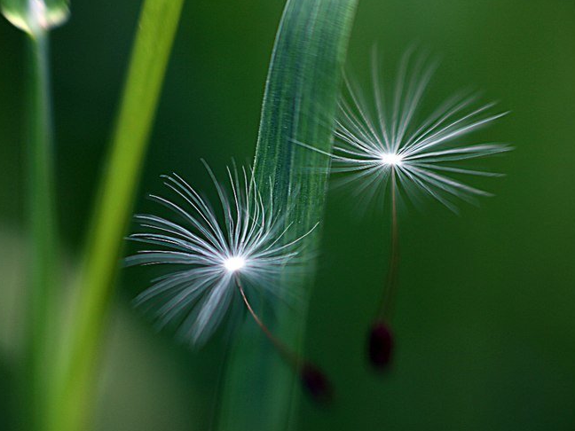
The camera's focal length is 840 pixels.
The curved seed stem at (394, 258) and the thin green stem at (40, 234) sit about 2 centimeters from each other.
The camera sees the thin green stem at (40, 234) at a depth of 4 centimeters.
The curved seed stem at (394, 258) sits 5 centimeters from the camera.
